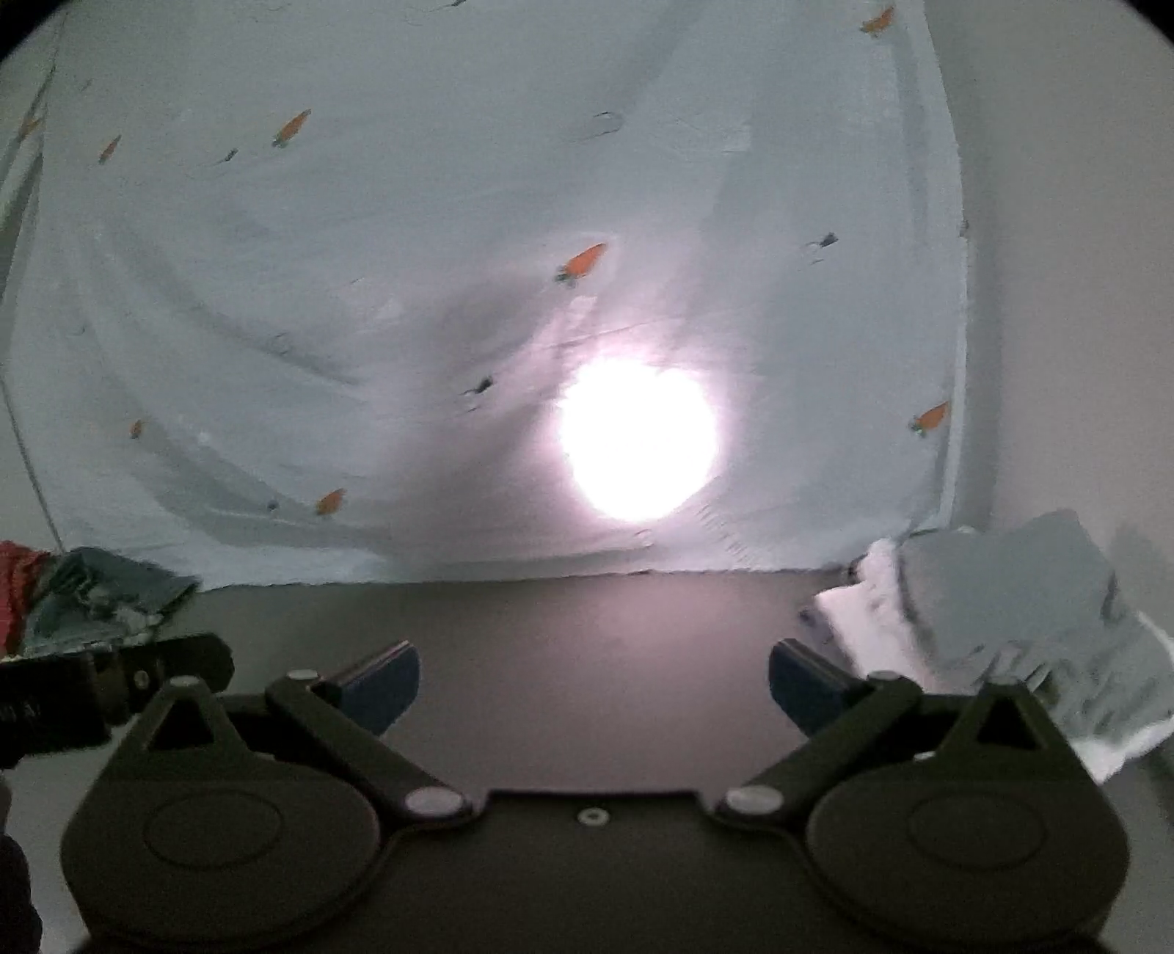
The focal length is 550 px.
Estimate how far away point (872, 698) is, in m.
0.081
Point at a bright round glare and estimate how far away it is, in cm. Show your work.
Location: (637, 425)
Edges: (639, 362), (639, 521)
Apparent size = 521 - 362 = 159 px
True size ≈ 20.7 cm
Distance = focal length * true size / apparent size = 550 * 20.7 / 159 = 71.6 cm
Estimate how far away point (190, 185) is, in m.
0.533
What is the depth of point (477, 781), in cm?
43.1
